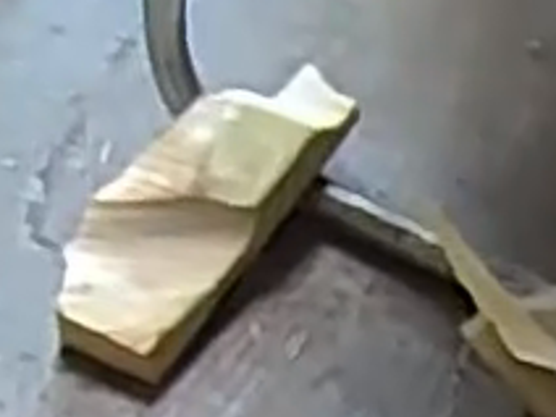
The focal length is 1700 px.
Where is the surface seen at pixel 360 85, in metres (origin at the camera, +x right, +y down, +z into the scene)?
(0.045, -0.067, 0.915)

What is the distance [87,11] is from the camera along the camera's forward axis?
97.7 centimetres

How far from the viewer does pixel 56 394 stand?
0.787m

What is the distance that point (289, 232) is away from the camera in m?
0.839

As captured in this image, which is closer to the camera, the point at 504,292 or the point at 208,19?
the point at 504,292

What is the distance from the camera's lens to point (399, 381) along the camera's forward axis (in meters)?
0.774

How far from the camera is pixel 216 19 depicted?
95.1cm

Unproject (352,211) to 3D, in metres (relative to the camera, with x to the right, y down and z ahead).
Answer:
(0.036, 0.001, 0.824)

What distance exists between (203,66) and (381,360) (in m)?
0.213

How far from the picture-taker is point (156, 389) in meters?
0.779

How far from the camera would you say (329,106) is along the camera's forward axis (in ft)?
2.768

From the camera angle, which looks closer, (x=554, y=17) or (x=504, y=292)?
(x=504, y=292)

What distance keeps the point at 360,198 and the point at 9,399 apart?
18.7 cm

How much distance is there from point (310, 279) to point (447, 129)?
0.403ft

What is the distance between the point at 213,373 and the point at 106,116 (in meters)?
0.202

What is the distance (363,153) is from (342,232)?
0.056 meters

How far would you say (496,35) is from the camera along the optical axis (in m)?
0.931

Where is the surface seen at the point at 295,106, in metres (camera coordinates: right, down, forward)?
(0.008, -0.051, 0.845)

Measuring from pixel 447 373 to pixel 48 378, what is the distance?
0.597 ft

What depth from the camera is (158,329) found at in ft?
2.541
